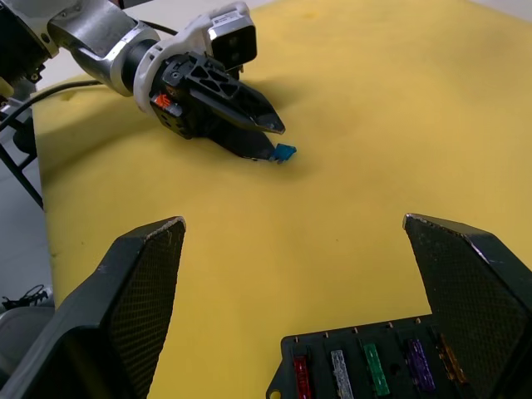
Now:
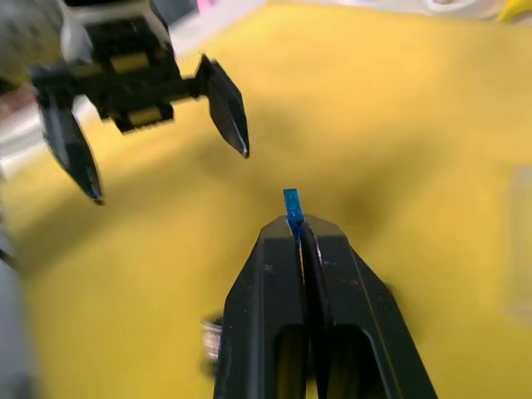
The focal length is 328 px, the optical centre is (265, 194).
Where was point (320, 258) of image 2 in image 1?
on the gripper
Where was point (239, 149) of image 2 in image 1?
moved
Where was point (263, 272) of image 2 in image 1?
on the gripper
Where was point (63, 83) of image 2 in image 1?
moved
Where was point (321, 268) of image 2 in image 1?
on the gripper
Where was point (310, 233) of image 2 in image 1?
on the gripper
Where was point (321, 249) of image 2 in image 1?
on the gripper
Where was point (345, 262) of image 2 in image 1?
on the gripper
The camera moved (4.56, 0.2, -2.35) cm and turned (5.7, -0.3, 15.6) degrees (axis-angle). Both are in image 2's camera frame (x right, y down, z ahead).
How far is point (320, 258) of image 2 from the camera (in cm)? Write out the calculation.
In image 1: it moves with the camera, so can't triangulate
Depth ≈ 7.0 cm
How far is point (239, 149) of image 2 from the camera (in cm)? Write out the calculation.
In image 1: it moved, so can't triangulate
Depth ≈ 18.0 cm
